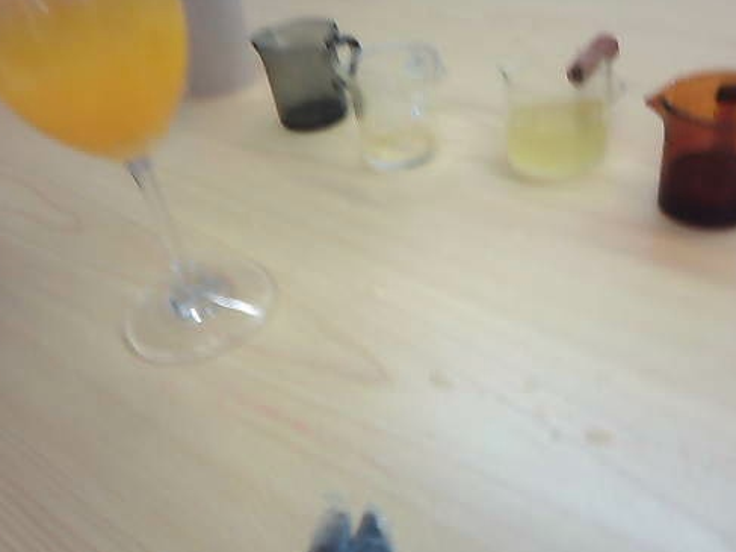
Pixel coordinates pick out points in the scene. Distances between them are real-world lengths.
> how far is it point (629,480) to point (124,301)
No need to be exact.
Around 26 cm, point to point.
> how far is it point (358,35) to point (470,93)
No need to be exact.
Around 17 cm, point to point.
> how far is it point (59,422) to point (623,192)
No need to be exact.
Around 30 cm, point to point.
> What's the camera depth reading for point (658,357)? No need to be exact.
It's about 28 cm away.
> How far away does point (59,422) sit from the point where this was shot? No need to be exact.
The depth is 31 cm.
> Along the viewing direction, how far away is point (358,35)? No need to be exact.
62 cm from the camera.
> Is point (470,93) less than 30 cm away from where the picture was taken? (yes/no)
no
